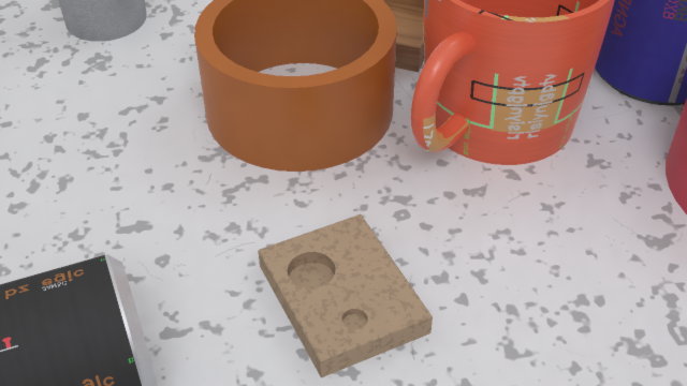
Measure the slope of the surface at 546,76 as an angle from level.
87°
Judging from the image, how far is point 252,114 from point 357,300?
101 mm
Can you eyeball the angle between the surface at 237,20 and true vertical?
0°
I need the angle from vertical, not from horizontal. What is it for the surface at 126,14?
1°
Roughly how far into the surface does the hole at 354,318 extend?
3 mm
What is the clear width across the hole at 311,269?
19 mm
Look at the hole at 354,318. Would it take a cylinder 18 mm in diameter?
no
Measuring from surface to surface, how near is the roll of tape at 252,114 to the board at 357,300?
42 mm
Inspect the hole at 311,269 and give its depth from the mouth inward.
6 mm
